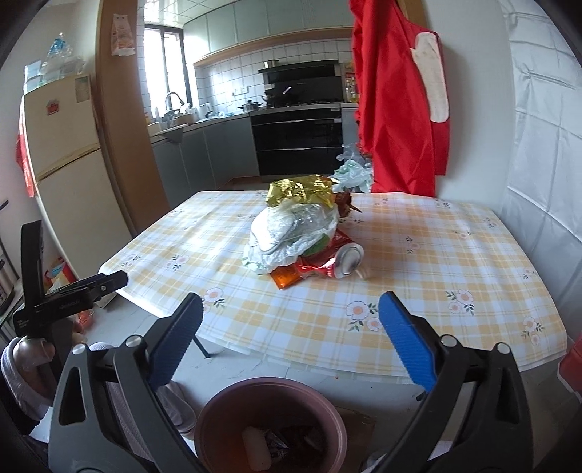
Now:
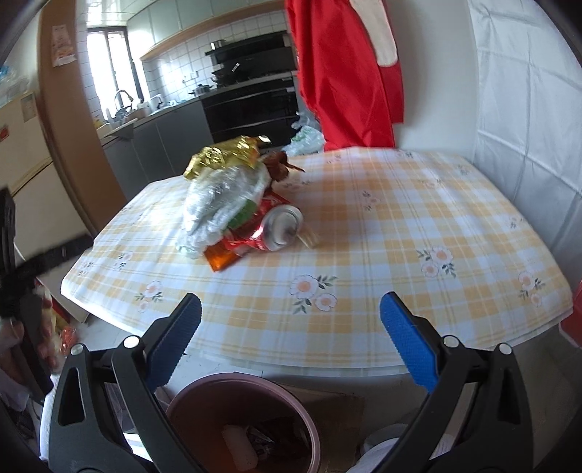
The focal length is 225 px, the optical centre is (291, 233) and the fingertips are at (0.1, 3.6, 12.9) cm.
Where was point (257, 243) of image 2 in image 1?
[327, 271]
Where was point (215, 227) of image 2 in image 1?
[294, 252]
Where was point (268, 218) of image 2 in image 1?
[340, 252]
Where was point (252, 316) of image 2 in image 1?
[314, 329]
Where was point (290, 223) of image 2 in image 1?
[355, 258]
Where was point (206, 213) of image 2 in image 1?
[287, 239]
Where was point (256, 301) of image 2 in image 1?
[318, 317]
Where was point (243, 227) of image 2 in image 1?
[312, 255]
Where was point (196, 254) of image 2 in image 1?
[266, 271]
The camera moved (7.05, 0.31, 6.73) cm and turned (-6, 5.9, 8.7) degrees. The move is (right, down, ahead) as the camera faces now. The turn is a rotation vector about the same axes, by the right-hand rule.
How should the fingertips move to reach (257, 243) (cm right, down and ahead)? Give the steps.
In image 1: (327, 271)
Lens distortion: small
Without the rotation = (327, 271) rotated by (6, -5.9, -8.7) degrees = (307, 243)
Disparity in x = 307 − 257 = 50 px
Pixels from centre = 307 − 291 = 16 px
Depth = (focal length × move right − pixels from centre × move ahead) / disparity = (225 × 7.05 − 16 × 6.73) / 50 = (1586.25 − 107.68) / 50 = 1478.57 / 50 = 29.6 cm
Right of the camera = (x − centre x) × depth / focal length = (257 − 291) × 29.6 / 225 = -4.5 cm
Down from the camera = (y − centre y) × depth / focal length = (243 − 233) × 29.6 / 225 = 1.3 cm
Offset = (right, down, depth) − fingertips = (-4.5, 1.3, 29.6) − (0.1, 3.6, 12.9) = (-4.6, -2.3, 16.7) cm
Between the fingers? no
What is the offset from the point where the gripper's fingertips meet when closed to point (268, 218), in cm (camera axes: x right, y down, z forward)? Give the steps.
In image 1: (340, 252)
Lens distortion: small
Without the rotation = (340, 252) rotated by (6, -5.9, -8.7) degrees = (317, 223)
Disparity in x = 317 − 268 = 49 px
Pixels from centre = 317 − 291 = 26 px
Depth = (focal length × move right − pixels from centre × move ahead) / disparity = (225 × 7.05 − 26 × 6.73) / 49 = (1586.25 − 174.98) / 49 = 1411.27 / 49 = 28.8 cm
Right of the camera = (x − centre x) × depth / focal length = (268 − 291) × 28.8 / 225 = -2.9 cm
Down from the camera = (y − centre y) × depth / focal length = (218 − 233) × 28.8 / 225 = -1.9 cm
Offset = (right, down, depth) − fingertips = (-2.9, -1.9, 28.8) − (0.1, 3.6, 12.9) = (-3.0, -5.5, 15.9) cm
Between the fingers? no
